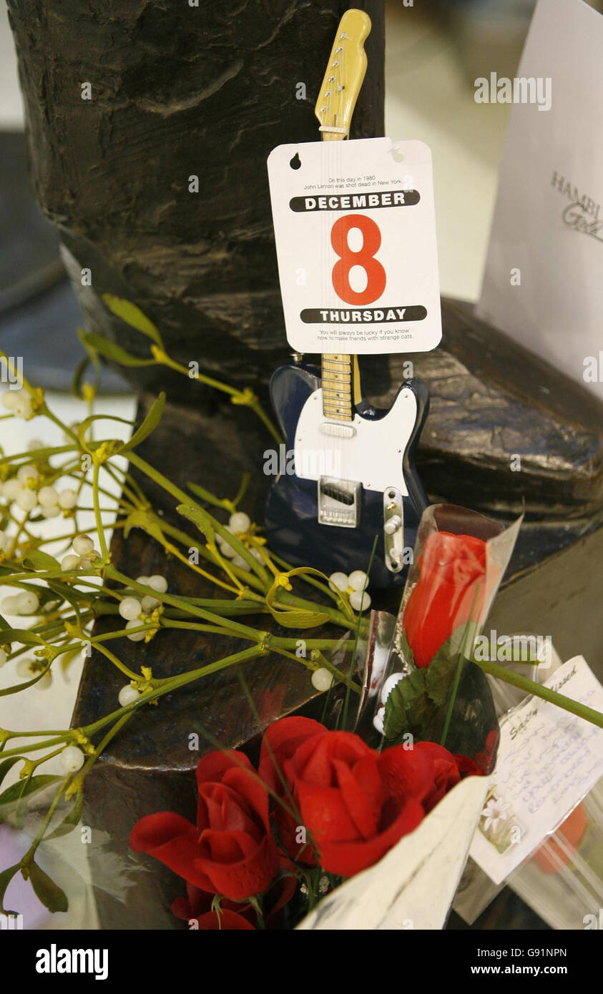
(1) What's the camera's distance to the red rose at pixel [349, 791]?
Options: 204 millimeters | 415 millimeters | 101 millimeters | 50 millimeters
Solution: 415 millimeters
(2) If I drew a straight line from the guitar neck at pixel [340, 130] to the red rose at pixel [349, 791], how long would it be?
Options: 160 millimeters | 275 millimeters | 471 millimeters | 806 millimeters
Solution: 275 millimeters
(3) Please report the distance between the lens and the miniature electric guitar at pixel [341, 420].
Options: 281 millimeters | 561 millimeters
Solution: 561 millimeters
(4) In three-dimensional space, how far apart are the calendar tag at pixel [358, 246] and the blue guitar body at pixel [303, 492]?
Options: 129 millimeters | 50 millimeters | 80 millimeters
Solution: 129 millimeters
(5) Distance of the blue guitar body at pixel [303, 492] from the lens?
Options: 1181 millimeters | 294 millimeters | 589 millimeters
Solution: 589 millimeters
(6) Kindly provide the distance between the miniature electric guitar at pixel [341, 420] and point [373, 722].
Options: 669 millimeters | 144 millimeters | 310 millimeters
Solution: 144 millimeters
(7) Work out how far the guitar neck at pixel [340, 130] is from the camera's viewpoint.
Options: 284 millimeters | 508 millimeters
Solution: 508 millimeters
